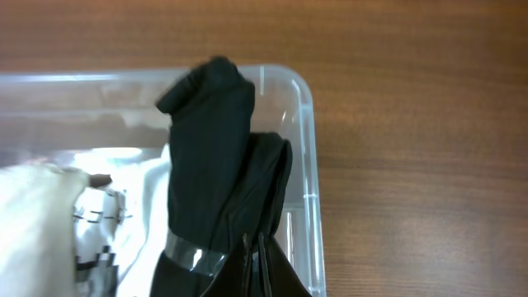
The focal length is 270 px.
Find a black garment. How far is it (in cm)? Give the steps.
Location: (232, 162)
Opposite edges: (171, 160), (290, 148)
Span in pixels = sqrt((290 - 171)**2 + (160 - 148)**2) = 120 px
Actual span ~ 7.1 cm
Distance from the camera = focal length * actual span / span in pixels = 270 * 7.1 / 120 = 16.0 cm
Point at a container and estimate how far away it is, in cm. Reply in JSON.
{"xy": [74, 112], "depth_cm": 22.1}
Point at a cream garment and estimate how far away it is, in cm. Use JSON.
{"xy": [41, 188], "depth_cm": 22.9}
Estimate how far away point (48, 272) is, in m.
0.213
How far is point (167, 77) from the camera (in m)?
0.184
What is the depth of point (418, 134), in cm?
31.4
